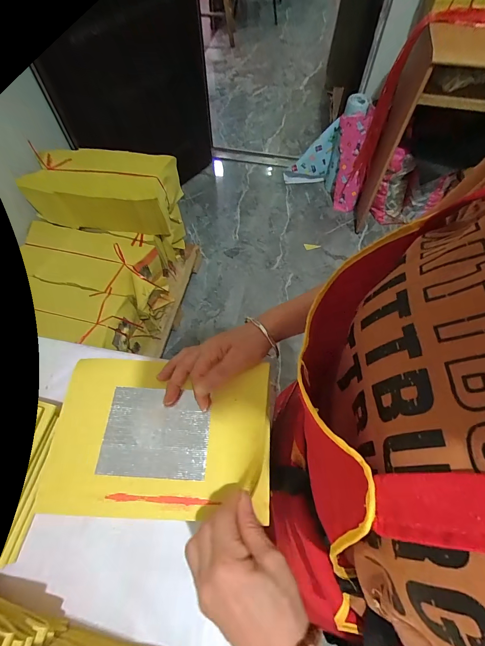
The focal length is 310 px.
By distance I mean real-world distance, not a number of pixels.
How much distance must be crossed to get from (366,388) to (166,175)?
1.172 meters

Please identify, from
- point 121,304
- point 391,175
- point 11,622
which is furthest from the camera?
point 391,175

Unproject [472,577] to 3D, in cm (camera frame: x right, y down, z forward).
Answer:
(8.1, 8.9, 11.0)

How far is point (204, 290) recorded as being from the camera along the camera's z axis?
5.064 ft

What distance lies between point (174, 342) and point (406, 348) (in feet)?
4.403

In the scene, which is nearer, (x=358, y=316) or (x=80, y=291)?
(x=358, y=316)

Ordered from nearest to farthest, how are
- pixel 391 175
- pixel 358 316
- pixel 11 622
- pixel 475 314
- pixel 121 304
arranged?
pixel 475 314
pixel 358 316
pixel 11 622
pixel 121 304
pixel 391 175

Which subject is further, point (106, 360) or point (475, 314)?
point (106, 360)

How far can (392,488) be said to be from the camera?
140mm

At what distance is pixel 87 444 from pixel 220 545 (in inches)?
6.95

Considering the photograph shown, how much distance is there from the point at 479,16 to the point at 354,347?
1616 mm

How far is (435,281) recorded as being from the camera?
15.9cm

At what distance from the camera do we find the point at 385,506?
0.140 meters

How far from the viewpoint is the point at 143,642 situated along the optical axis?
1.004ft

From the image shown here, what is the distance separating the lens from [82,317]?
0.992 metres

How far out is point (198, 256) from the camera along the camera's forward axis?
1579mm

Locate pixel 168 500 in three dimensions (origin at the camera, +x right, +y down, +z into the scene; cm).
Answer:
(-7.2, 17.3, 30.4)

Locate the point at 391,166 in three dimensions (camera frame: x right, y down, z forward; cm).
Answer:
(73.7, -77.6, 154.8)

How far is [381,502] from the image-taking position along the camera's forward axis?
0.466 feet

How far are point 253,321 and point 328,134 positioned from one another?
1.795 metres

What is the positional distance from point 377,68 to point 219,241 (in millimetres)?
1118

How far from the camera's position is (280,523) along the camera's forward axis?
0.345m

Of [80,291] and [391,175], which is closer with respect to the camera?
[80,291]
